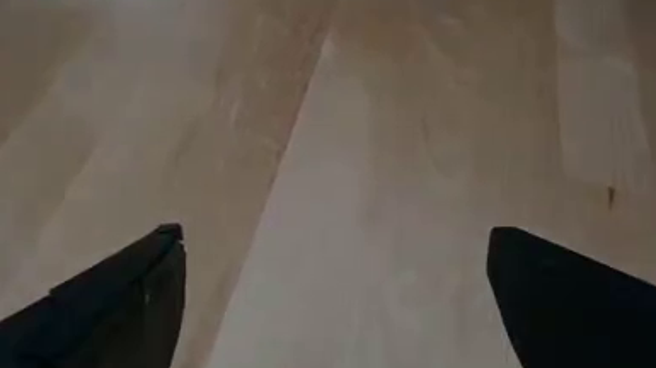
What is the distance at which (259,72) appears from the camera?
0.295m

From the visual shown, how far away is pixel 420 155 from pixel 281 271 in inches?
3.59

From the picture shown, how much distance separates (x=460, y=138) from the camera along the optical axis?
280mm

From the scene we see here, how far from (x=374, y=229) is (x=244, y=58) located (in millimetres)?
125

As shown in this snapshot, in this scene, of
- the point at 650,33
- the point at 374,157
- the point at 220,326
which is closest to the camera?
the point at 220,326

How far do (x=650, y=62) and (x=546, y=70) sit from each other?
6.6cm

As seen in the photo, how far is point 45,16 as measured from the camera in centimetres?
30.8

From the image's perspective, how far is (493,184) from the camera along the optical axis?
0.866ft

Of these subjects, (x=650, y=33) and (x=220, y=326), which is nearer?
(x=220, y=326)

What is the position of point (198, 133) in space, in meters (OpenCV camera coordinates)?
(-0.064, -0.025, 0.266)

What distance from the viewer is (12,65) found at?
0.926 ft

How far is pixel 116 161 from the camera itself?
251 mm

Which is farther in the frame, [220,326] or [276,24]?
[276,24]

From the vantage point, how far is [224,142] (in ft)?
0.868

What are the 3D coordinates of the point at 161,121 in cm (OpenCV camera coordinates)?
(-8.4, -3.1, 26.8)

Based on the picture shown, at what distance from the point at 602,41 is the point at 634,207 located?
12.1 centimetres

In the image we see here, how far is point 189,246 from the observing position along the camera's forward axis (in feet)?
0.753

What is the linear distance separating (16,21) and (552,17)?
1.061 ft

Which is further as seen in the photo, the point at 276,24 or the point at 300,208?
the point at 276,24

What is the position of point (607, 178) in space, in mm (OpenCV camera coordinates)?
(133, -3, 273)

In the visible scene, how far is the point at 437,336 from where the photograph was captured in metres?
0.218

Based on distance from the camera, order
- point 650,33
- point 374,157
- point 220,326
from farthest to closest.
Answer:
point 650,33
point 374,157
point 220,326

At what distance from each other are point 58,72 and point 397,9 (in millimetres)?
201
